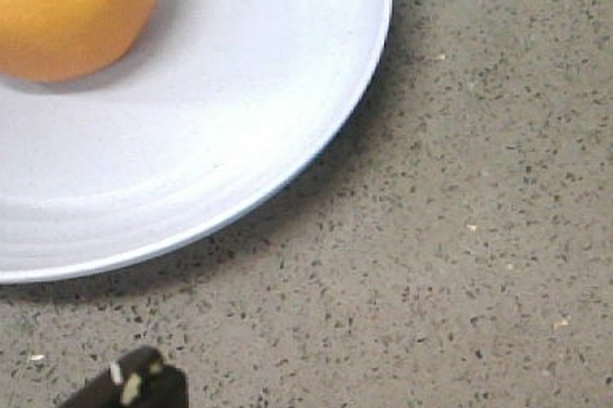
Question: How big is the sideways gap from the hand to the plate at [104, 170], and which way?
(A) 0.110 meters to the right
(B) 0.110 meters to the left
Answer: B

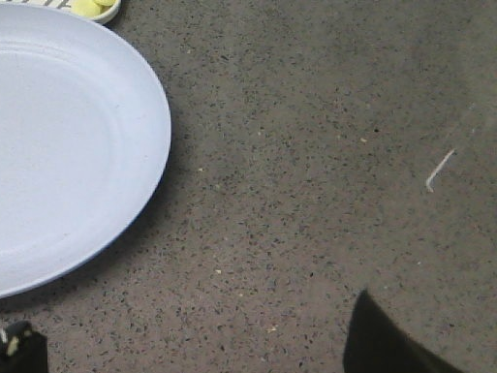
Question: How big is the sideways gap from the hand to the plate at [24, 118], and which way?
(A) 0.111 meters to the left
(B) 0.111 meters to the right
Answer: A

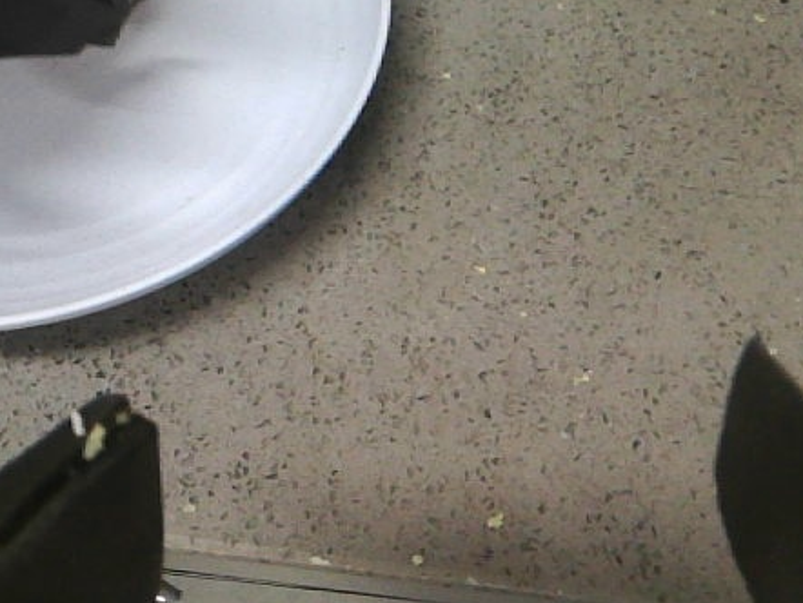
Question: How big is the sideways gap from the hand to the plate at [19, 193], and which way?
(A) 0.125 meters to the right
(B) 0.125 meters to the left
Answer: B

